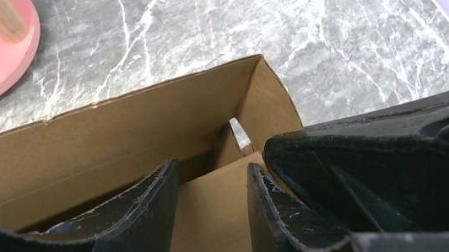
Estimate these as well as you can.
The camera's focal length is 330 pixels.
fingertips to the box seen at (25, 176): 7.6 cm.
